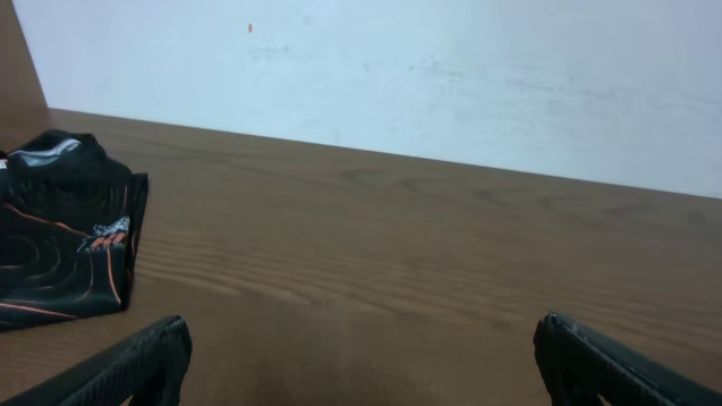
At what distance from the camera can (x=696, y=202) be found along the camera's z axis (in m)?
0.593

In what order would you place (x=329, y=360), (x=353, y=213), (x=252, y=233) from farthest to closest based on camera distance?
(x=353, y=213) > (x=252, y=233) > (x=329, y=360)

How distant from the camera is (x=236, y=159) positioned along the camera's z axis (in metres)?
0.545

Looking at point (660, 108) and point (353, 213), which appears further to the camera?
point (660, 108)

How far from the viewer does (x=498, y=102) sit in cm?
56.2

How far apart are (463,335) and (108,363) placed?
0.290 m

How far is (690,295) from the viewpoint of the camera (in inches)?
15.29

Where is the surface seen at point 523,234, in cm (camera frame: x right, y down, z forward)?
(20.1, 3.9, 45.4)

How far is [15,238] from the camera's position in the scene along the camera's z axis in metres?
0.314

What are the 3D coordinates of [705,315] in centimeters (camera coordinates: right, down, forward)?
(34.8, 11.4, 36.5)

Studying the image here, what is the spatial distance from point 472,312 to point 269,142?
420 mm

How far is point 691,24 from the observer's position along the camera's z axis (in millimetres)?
493

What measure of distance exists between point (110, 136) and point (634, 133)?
31.99 inches

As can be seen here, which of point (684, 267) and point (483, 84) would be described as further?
point (483, 84)

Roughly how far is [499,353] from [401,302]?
0.091 m

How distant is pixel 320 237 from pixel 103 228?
0.680 feet

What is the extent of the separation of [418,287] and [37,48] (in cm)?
69.2

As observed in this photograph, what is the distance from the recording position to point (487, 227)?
1.512 ft

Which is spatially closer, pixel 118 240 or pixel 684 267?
pixel 118 240

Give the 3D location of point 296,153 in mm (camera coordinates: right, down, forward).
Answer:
(-102, -78, 583)

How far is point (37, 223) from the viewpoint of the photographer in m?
0.332

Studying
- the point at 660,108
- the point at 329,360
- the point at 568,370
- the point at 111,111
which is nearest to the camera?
the point at 568,370

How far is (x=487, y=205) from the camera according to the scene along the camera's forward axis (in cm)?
50.6
